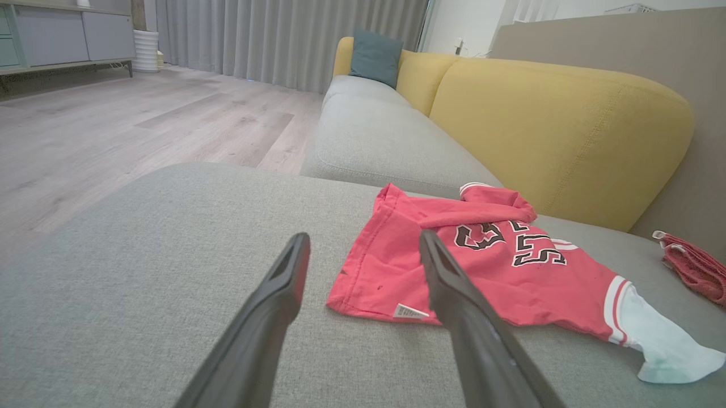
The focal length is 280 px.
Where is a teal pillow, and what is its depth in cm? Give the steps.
Pixel: (376, 49)
Opposite edges: (353, 51), (397, 64)
Size in the image = √((397 - 353)² + (64 - 51)²) = 46 px
Actual size ≈ 42.5 cm
Distance from the camera = focal length × actual size / size in the image = 280 × 42.5 / 46 = 258.7 cm
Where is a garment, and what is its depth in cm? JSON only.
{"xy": [543, 284], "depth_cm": 31.0}
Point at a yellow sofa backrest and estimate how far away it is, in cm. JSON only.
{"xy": [578, 132], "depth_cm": 62.6}
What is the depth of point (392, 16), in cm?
314.1
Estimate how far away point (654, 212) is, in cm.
69.3
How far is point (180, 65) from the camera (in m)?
3.25
